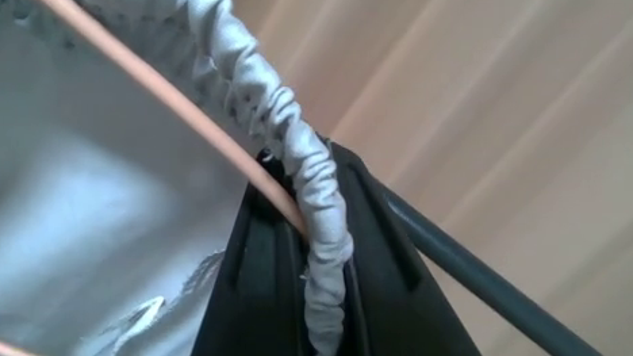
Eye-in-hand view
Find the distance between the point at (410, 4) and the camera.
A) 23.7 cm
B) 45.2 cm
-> B
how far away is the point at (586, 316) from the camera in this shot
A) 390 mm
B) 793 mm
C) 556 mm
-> C
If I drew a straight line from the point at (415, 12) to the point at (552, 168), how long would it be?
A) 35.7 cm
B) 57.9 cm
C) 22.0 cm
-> C
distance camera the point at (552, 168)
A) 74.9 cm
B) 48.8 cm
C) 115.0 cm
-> B
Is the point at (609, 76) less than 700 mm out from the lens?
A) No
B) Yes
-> B
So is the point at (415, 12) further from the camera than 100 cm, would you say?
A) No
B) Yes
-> A
